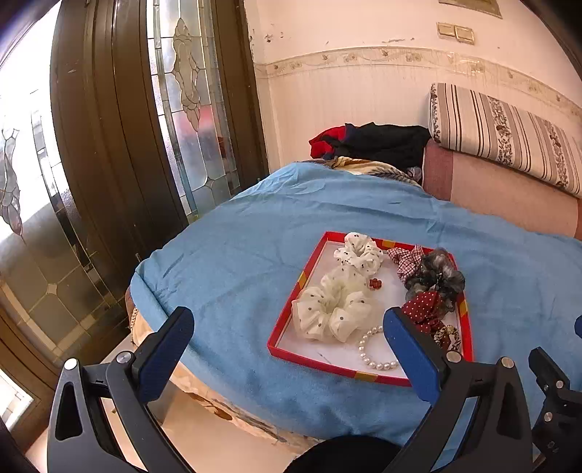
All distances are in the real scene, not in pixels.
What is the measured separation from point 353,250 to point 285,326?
0.585 feet

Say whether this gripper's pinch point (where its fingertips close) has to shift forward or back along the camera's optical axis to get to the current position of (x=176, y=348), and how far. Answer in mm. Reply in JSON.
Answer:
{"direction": "back", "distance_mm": 47}

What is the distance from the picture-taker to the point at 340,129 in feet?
2.947

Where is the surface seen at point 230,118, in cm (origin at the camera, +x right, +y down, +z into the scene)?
(-29.5, -62.4, 95.9)

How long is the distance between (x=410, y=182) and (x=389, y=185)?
9.7 centimetres

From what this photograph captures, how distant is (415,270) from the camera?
1.026ft

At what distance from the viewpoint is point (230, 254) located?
1.478ft

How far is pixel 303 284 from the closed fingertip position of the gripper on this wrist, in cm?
21.9

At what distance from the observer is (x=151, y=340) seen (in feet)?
0.237

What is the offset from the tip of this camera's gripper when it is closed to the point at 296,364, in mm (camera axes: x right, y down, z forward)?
(8, 115, 119)

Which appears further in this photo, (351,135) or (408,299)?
(351,135)

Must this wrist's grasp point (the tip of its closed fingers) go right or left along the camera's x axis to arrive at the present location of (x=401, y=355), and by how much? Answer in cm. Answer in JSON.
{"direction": "right", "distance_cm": 5.1}

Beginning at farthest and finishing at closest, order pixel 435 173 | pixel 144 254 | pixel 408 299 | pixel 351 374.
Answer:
1. pixel 144 254
2. pixel 435 173
3. pixel 408 299
4. pixel 351 374

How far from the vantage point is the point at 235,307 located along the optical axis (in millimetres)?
338

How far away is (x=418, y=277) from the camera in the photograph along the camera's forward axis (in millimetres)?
302

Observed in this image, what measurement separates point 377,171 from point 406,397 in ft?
2.295

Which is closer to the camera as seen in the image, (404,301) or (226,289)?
(404,301)

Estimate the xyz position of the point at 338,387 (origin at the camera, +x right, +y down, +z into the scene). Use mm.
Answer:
(56, 167, 218)

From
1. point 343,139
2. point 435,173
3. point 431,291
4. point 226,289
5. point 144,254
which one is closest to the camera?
point 431,291

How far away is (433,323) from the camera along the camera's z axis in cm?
23.2

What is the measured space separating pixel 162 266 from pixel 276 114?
1077 mm

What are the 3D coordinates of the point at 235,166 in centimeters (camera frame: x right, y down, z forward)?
(-28.3, -40.0, 108.9)

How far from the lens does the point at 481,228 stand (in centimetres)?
44.1

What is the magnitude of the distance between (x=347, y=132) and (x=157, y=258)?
33.81 inches

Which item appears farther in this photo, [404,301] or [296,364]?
[404,301]

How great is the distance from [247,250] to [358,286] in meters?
0.241

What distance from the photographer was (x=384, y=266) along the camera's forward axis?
1.222 ft
